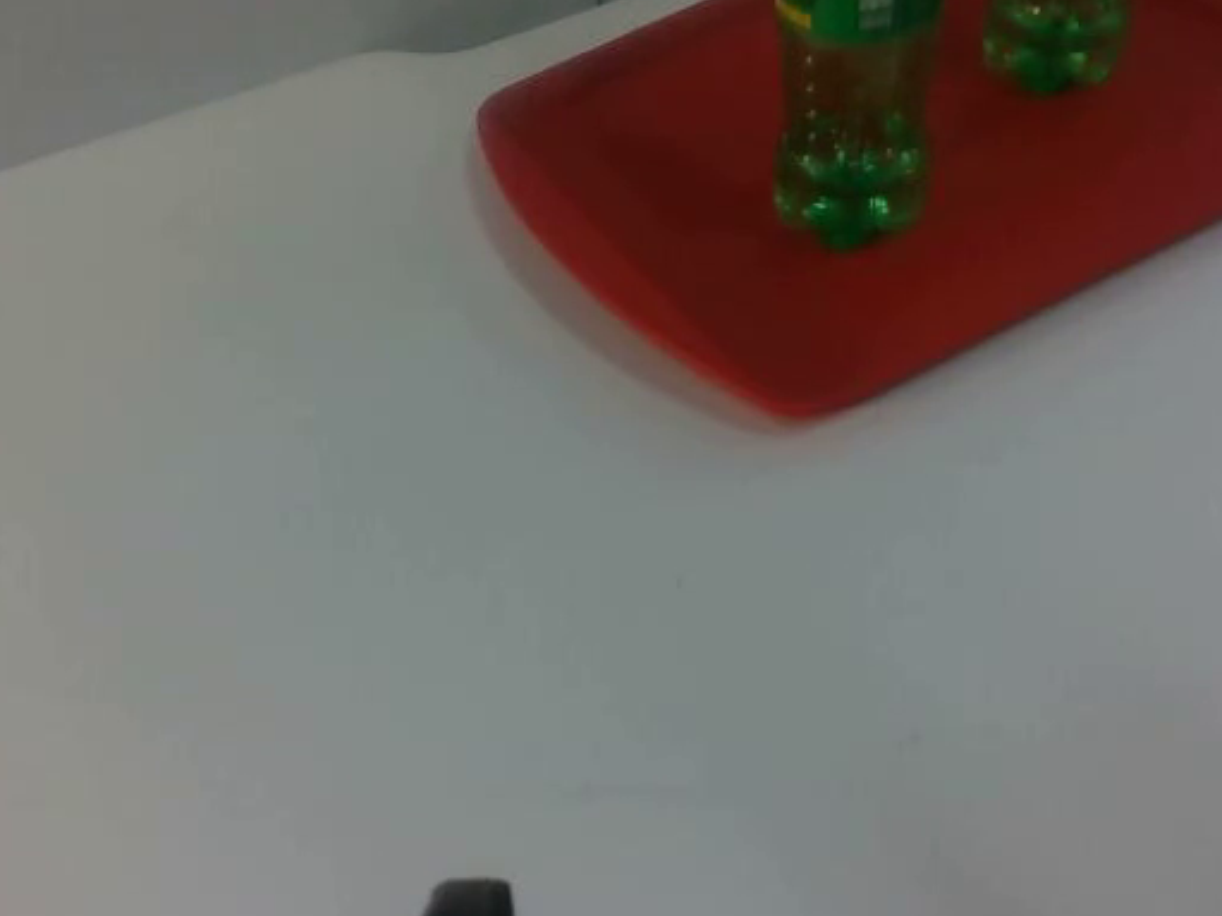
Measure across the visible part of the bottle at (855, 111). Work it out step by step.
True size ≈ 5.3 cm
Edges: (786, 111), (925, 112)
Apparent size = √((925 - 786)² + (112 - 111)²) = 139 px
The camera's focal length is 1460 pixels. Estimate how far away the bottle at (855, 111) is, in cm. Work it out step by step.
Distance from the camera = focal length × true size / apparent size = 1460 × 5.3 / 139 = 55.7 cm
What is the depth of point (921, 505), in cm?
51.7
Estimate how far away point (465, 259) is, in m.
0.63
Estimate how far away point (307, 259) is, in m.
0.65
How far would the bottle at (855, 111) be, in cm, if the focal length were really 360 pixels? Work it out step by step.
Distance from the camera = focal length × true size / apparent size = 360 × 5.3 / 139 = 13.7 cm
